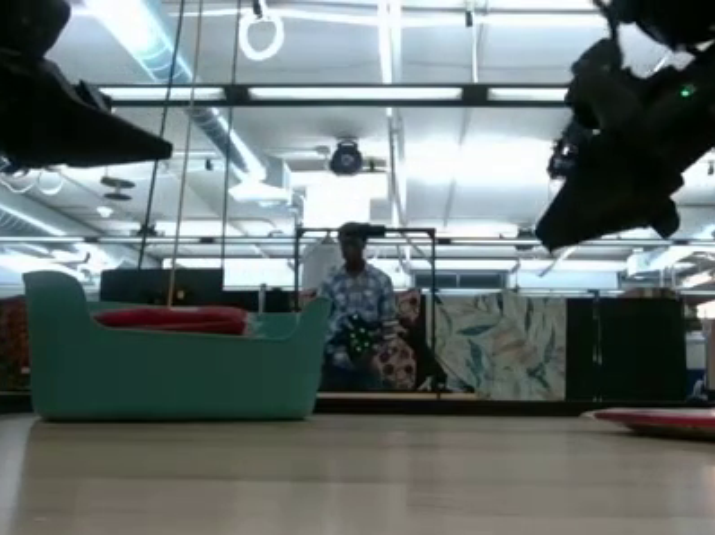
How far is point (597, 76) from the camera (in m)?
0.359
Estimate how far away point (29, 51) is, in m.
0.387
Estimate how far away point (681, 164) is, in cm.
40.9
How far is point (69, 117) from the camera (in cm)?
37.0
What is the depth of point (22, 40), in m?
0.374
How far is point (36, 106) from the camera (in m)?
0.348
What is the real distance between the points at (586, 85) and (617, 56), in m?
0.081
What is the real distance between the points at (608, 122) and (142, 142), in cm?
29.5
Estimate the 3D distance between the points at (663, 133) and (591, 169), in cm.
5.1
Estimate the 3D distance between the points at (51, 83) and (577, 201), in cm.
35.0
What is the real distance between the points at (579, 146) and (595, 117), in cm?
5.8
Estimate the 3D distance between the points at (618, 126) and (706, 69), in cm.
10.6
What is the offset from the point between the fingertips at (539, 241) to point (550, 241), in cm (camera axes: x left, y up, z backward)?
-1.0, 0.1, -0.6
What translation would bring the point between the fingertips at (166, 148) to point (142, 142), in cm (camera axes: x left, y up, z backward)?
0.9, -0.1, 1.6
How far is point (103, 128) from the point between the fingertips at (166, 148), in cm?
4.0
